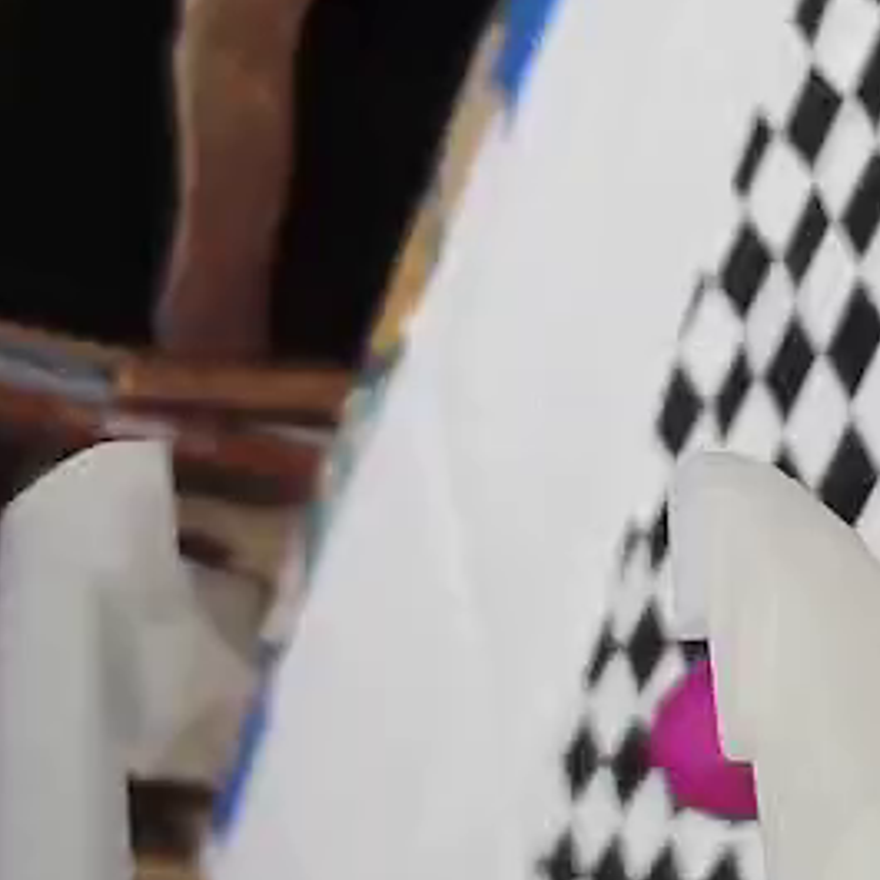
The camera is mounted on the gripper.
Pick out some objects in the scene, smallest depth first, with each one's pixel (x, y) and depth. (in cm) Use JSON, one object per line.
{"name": "pink ball", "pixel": [682, 738], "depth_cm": 31.8}
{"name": "wooden shelf", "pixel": [147, 383], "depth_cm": 81.2}

